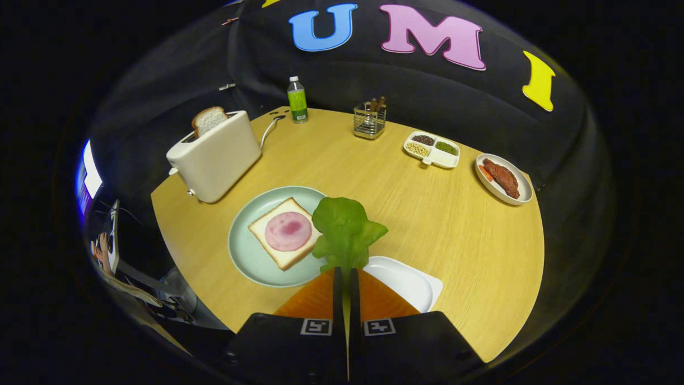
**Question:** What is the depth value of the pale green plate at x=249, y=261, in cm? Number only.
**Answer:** 25.1

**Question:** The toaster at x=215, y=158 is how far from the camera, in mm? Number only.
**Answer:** 326

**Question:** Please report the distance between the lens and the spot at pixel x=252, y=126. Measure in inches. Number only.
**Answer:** 26.4

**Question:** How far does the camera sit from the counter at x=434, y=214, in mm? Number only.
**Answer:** 321

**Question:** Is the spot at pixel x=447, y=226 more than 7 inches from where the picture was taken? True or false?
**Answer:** True.

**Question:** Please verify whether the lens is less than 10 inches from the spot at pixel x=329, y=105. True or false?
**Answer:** False.

